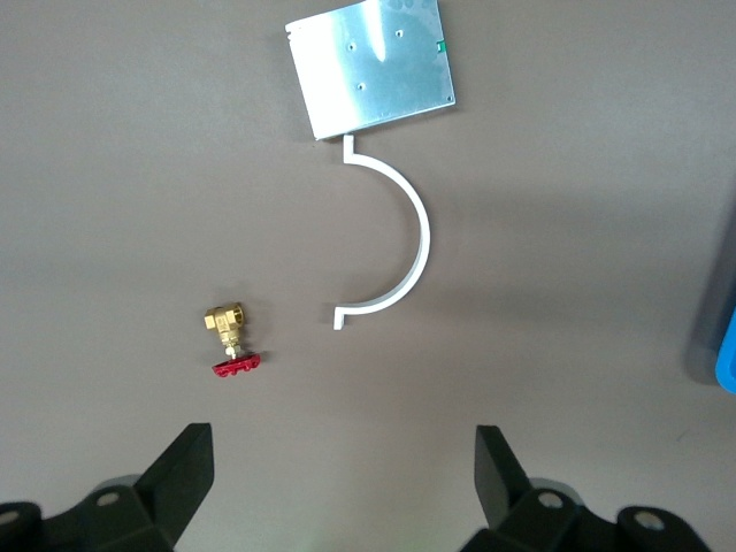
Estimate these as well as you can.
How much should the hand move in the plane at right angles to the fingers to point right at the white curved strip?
Centering the claw on the white curved strip means moving it 2.5 inches right and 3.0 inches up.

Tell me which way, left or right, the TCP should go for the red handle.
The lateral correction needed for the red handle is to the left.

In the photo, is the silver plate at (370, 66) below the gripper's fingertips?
No.

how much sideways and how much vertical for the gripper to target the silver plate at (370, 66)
The gripper is lined up with the silver plate once it moves 0.4 inches right and 9.0 inches up.

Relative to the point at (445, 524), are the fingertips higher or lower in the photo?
The fingertips are higher in the photo.

